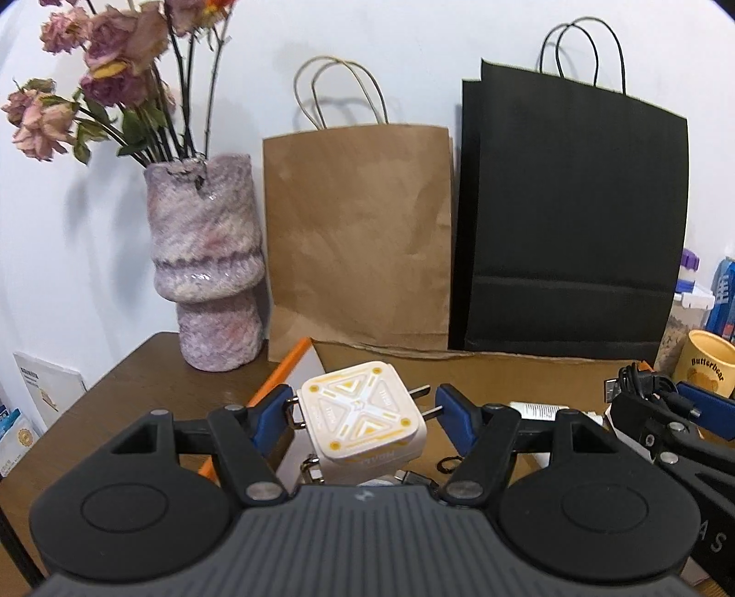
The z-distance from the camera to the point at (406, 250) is 338 mm.
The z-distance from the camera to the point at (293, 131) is 370 mm.
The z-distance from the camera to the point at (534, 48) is 293 mm.
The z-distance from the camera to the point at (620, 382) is 135 mm.
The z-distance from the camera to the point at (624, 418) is 128 mm.
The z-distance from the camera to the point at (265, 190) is 364 mm.
